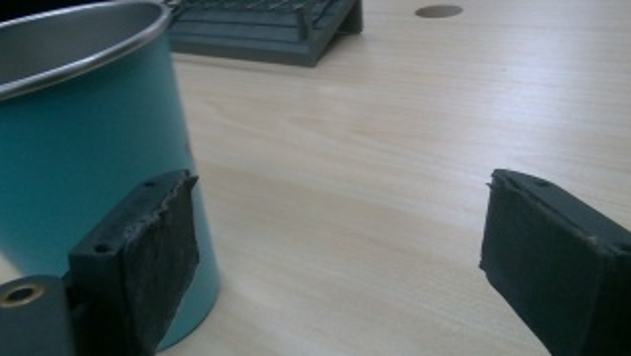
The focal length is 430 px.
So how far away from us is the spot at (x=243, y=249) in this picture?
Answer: about 21.0 cm
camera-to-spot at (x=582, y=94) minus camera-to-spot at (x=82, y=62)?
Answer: about 19.2 cm
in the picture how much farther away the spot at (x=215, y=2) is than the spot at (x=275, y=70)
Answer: about 11.0 cm
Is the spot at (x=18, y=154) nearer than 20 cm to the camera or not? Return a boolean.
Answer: true
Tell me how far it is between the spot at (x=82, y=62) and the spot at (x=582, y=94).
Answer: about 30.4 cm
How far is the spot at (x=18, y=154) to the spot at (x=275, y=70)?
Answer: about 30.3 cm
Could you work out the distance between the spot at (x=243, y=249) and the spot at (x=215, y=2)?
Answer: about 38.7 cm
